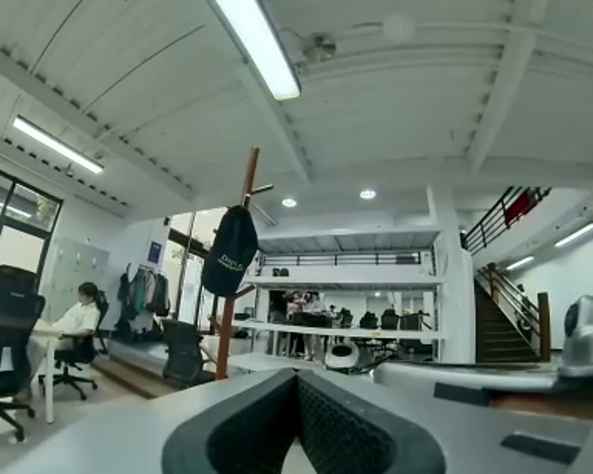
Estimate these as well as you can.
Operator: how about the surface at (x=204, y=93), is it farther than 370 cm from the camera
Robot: no
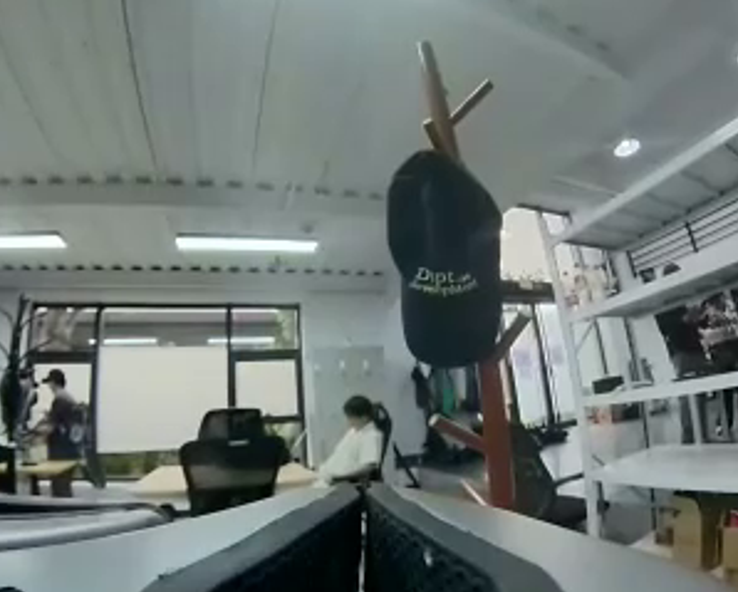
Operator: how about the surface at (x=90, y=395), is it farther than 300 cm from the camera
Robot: yes
